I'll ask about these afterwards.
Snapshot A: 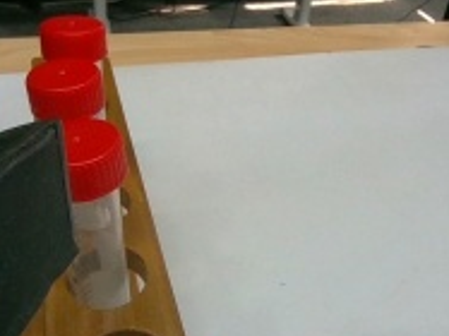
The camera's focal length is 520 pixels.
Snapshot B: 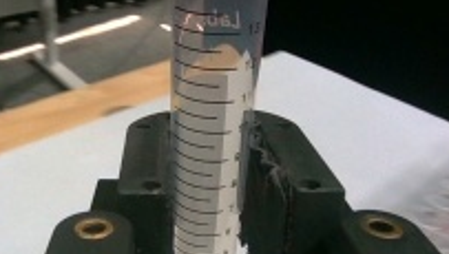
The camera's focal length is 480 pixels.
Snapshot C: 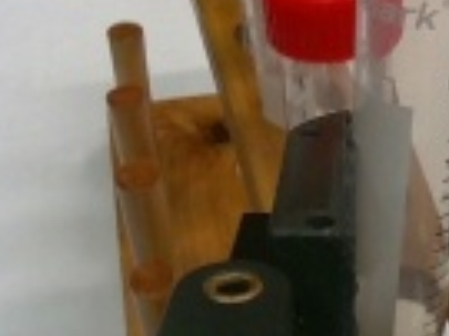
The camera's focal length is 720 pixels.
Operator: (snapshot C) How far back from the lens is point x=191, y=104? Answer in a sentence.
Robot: I'd estimate 28.0 centimetres.
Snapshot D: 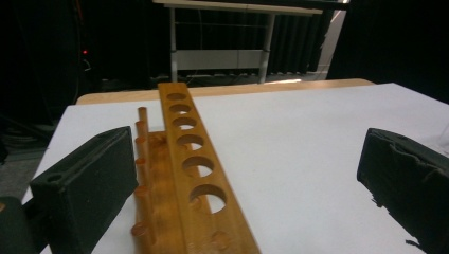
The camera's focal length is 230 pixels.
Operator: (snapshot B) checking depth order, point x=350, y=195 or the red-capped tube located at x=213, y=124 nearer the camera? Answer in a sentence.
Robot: Pretty sure it's the red-capped tube located at x=213, y=124.
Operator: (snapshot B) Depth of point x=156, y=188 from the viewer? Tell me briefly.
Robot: Maybe 7.6 centimetres.
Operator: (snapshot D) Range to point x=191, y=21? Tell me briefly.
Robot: Roughly 182.3 centimetres.
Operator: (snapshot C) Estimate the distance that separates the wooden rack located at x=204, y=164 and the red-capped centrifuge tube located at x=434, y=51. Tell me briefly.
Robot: ~18.7 centimetres
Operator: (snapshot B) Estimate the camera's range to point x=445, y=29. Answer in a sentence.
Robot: It's about 95.2 centimetres away.
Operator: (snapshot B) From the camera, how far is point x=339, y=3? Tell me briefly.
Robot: Around 116.4 centimetres.
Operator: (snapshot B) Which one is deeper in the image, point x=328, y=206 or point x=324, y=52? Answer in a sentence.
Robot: My answer is point x=324, y=52.
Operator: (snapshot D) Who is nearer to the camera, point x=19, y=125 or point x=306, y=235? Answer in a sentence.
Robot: That's point x=306, y=235.
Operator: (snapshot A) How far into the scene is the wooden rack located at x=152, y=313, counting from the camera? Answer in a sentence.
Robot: I'd say 14.9 centimetres.
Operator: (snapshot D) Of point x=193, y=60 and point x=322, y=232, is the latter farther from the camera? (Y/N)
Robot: N
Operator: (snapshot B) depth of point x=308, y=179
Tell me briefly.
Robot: Close to 7.7 centimetres.
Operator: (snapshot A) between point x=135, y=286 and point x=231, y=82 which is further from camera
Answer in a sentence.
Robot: It would be point x=231, y=82.
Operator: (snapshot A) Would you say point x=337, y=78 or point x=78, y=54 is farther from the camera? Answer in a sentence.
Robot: I think point x=337, y=78.
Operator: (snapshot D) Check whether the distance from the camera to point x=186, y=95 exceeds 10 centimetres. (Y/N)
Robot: Y
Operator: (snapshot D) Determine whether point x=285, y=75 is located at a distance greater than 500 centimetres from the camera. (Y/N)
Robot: N
